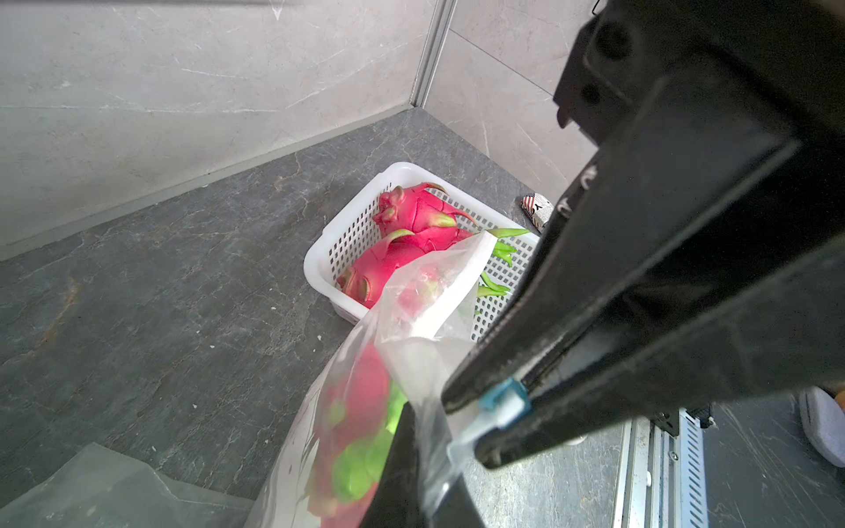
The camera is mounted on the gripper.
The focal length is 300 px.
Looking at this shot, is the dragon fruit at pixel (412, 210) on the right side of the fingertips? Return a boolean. false
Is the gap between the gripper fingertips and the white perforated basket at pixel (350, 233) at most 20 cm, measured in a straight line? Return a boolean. false
